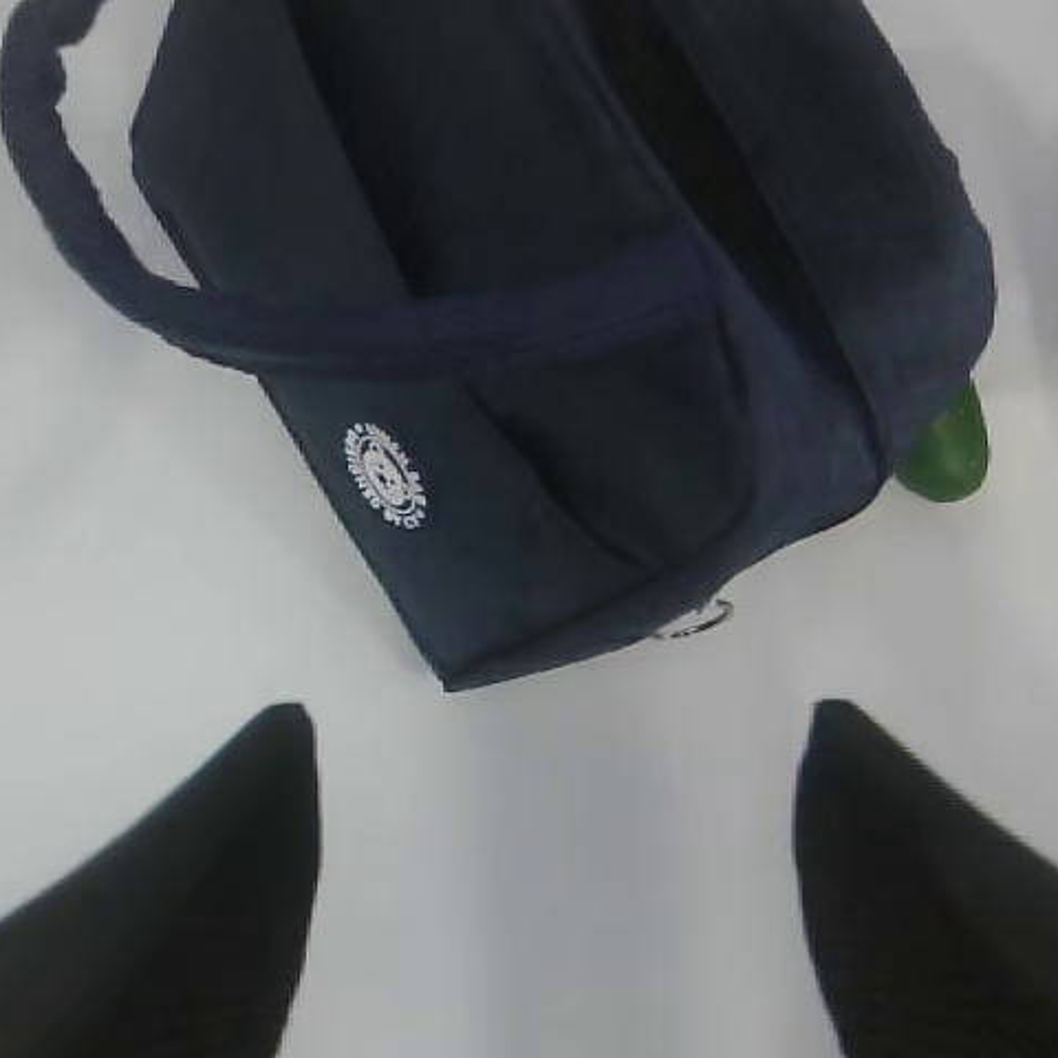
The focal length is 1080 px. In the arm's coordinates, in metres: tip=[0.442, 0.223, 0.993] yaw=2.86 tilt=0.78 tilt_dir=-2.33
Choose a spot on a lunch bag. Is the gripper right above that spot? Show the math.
Lunch bag: at (541, 289)
Spot straight below the gripper: (229, 829)
Error right in the picture ≈ 0.017 m
Error up in the picture ≈ 0.090 m
Picture right, in the arm's axes = (cos(yaw), sin(yaw)) = (cos(2.86), sin(2.86)) = (-0.961, 0.278)
Picture up, in the arm's axes = (-sin(yaw), cos(yaw)) = (-0.278, -0.961)
Move = error right × picture right + error up × picture up = 0.017 × (-0.961, 0.278) + 0.090 × (-0.278, -0.961) = (-0.041, -0.082) m
Target = tip + move = (0.442, 0.223) + (-0.041, -0.082) = (0.401, 0.141) m
Distance to move = √((-0.041)² + (-0.082)²) = 0.092 m
Lined up (within 0.02 m)? 0.092 ≥ 0.02, so no
